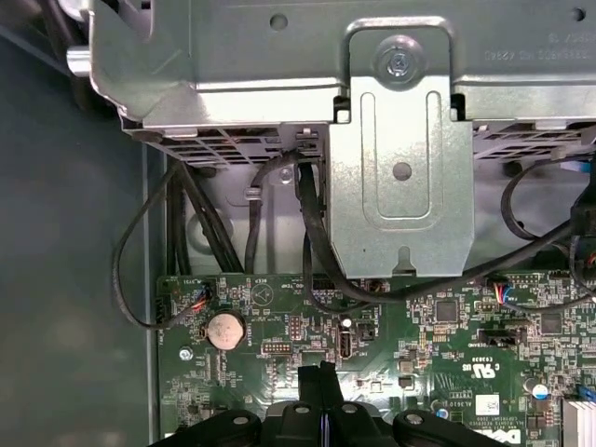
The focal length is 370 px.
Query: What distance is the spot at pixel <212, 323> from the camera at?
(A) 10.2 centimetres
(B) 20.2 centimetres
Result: (B)
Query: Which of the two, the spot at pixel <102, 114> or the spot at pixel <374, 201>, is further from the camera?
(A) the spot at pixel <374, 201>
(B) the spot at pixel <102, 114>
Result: (B)
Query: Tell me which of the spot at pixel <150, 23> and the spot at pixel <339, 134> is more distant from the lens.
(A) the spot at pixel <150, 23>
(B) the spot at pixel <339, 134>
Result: (B)
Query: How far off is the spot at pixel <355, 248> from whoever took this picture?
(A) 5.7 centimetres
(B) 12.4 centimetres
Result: (B)
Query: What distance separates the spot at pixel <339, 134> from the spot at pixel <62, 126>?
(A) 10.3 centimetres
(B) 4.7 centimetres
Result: (A)
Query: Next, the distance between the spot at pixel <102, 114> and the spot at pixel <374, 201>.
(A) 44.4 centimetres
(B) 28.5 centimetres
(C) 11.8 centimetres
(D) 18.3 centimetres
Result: (C)
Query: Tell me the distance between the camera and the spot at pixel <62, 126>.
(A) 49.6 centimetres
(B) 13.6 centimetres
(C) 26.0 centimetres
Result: (B)
